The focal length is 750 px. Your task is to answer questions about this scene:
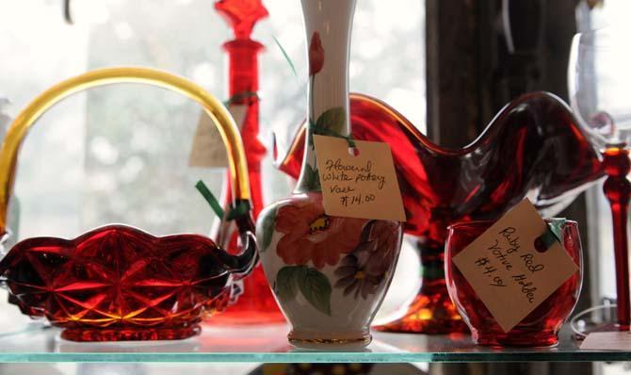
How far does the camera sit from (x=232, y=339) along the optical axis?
0.65m

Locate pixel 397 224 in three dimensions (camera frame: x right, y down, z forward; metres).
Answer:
(0.06, 0.03, 0.59)

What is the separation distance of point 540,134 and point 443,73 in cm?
24

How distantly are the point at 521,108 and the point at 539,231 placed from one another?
0.18 meters

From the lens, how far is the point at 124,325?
63 cm

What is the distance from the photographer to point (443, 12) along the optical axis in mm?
926

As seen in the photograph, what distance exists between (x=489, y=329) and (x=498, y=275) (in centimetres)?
4

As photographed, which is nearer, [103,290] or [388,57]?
[103,290]

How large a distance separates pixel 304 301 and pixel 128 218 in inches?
22.5

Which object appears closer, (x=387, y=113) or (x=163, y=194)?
(x=387, y=113)

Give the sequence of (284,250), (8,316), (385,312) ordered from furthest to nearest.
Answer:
(385,312) > (8,316) > (284,250)

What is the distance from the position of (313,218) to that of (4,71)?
0.64 metres

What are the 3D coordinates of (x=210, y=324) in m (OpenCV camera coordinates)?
(-0.11, 0.14, 0.76)

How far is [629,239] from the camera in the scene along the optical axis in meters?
0.85

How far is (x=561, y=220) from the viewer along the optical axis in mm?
577

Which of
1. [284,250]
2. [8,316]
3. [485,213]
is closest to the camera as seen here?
[284,250]

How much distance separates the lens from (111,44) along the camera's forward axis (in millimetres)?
1087

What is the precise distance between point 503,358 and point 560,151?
0.25 m

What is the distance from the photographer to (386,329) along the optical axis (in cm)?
71

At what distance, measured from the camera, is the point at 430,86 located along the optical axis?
0.93 m

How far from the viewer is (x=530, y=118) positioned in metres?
0.71

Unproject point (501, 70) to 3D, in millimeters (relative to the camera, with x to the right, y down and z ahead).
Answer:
(224, -141, 906)
